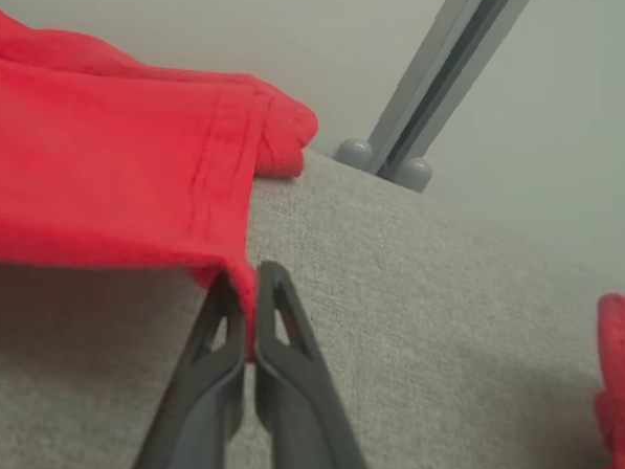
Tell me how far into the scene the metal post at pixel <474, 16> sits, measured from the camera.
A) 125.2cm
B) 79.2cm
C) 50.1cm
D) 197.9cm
C
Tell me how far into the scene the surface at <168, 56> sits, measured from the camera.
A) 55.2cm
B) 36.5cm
A
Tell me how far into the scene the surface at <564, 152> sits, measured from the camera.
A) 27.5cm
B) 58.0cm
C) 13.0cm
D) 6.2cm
B
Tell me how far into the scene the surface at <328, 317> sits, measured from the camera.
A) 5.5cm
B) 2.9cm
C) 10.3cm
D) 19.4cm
D
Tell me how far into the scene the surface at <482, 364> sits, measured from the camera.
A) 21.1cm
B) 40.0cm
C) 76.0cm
A
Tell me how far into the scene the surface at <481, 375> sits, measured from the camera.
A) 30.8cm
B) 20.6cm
B
